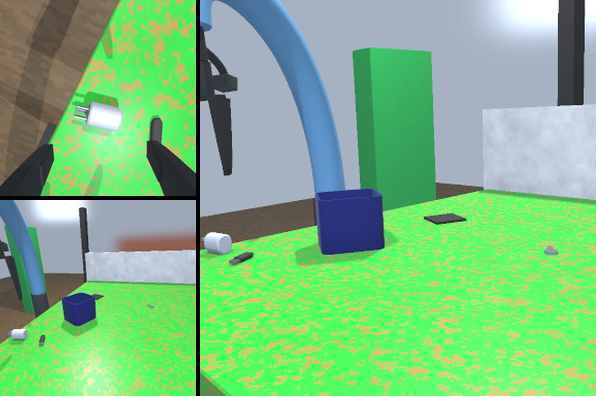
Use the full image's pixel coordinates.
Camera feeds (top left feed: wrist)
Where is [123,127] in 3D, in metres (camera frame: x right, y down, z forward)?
(0.035, 0.040, 0.290)

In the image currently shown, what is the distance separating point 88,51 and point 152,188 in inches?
30.29

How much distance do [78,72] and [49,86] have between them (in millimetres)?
155

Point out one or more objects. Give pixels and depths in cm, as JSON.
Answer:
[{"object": "charger", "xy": [101, 116], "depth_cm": 25.0}, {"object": "USB stick", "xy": [156, 130], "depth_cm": 28.3}]

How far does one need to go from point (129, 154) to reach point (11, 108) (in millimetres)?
863

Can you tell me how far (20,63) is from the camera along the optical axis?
982 millimetres

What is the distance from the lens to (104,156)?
298 mm

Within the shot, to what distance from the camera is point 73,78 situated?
101.4 cm

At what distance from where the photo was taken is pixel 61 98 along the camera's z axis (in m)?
1.032

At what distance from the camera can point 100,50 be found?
264 mm

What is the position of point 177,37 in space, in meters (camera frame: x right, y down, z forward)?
(0.099, -0.075, 0.266)

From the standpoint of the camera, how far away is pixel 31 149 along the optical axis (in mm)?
1084

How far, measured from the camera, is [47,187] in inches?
11.94

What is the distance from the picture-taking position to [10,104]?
1.023 meters
